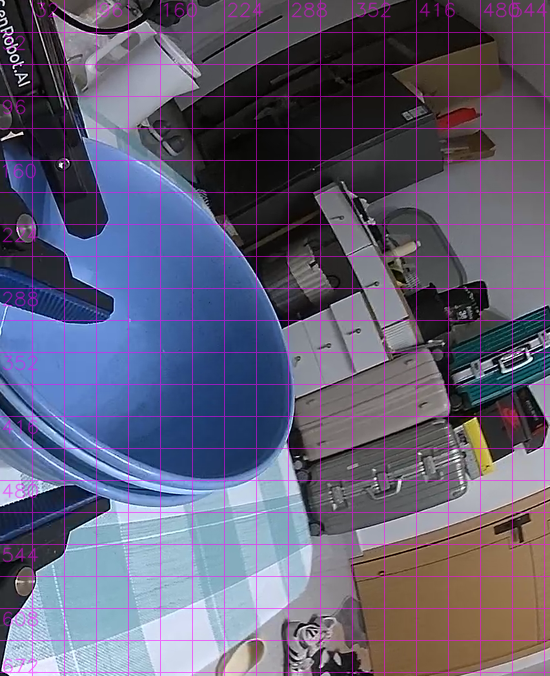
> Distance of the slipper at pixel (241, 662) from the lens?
Along the camera's viewing axis, the slipper at pixel (241, 662) is 2.9 ft out.
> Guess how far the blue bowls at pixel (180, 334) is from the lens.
The blue bowls at pixel (180, 334) appears at a camera distance of 0.8 ft.
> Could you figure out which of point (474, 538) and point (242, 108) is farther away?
Between point (474, 538) and point (242, 108), the greater distance from the camera belongs to point (242, 108).
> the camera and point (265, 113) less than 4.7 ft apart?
nope
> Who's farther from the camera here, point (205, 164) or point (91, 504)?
Looking at point (205, 164) and point (91, 504), the one further back is point (205, 164).
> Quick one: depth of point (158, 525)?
In camera coordinates, point (158, 525) has a depth of 0.9 ft.
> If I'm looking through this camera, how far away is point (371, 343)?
The distance from the camera to point (371, 343) is 6.4 ft.
